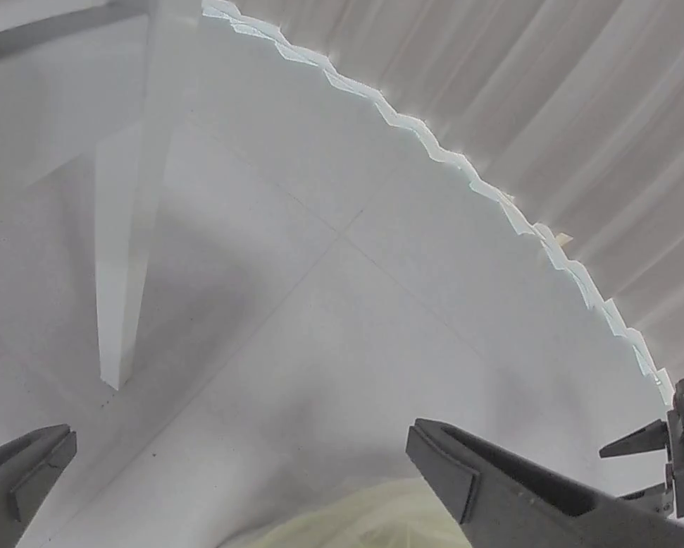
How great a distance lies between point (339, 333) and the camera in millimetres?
570

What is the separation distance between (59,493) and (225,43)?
1239 mm

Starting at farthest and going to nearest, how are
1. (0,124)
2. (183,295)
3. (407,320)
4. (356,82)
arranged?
(356,82) → (407,320) → (183,295) → (0,124)

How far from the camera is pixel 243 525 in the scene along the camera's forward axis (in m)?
0.350

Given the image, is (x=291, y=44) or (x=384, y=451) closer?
(x=384, y=451)

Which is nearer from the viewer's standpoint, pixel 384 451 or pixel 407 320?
pixel 384 451

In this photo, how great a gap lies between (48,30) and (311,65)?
1330 millimetres

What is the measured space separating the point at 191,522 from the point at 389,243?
606 millimetres

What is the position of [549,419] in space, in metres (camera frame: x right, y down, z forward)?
(0.453, 0.302, 0.741)

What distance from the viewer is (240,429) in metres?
0.408

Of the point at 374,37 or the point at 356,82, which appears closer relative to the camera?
the point at 374,37

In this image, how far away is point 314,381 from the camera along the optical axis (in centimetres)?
50.1

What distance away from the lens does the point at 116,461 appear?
12.23 inches

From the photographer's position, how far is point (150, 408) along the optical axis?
0.362 metres

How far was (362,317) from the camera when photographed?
615 millimetres

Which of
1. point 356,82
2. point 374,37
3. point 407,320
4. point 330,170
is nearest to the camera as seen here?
point 407,320

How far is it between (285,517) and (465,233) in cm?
80.2

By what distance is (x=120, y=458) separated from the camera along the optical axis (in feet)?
1.036

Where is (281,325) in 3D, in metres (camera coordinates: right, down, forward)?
(-0.085, 0.075, 0.523)

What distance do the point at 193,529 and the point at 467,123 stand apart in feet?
4.002

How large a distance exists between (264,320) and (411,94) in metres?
0.981

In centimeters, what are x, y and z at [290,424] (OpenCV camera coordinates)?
(-5.8, 19.1, 44.7)

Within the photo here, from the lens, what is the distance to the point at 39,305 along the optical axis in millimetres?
340
